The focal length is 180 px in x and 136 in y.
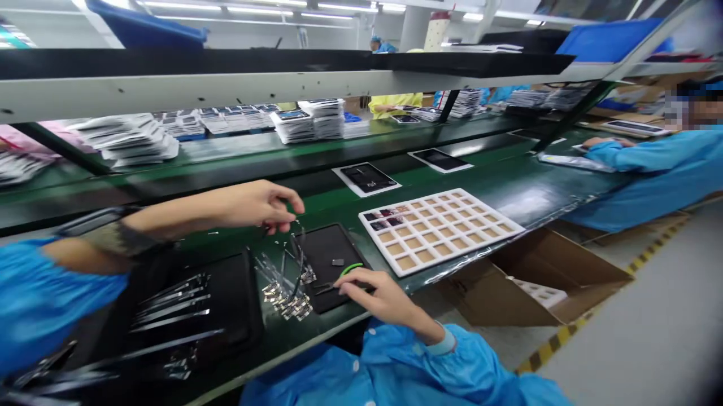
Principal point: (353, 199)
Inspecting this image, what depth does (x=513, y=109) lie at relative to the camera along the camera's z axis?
172.5cm

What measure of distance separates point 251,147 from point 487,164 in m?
1.322

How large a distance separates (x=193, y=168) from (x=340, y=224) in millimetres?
933

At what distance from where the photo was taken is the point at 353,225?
55.8 cm

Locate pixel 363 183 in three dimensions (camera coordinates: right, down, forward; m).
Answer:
(0.043, -0.090, 0.753)

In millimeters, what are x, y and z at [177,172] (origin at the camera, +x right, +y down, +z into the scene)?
(-906, -185, 903)

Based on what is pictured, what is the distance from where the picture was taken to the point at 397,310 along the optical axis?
255 mm

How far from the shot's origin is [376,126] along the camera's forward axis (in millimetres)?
1644

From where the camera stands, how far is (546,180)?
2.742 ft

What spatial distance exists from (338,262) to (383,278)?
0.603 feet

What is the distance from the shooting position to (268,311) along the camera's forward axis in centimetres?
37.9

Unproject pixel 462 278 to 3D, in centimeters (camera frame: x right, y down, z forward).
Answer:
(53.3, 50.9, 85.3)

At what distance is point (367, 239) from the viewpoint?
52.3cm

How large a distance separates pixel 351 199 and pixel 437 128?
4.664 feet

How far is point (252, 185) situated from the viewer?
0.210 meters

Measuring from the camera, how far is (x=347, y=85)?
1.058 feet

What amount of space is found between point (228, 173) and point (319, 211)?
2.429 feet
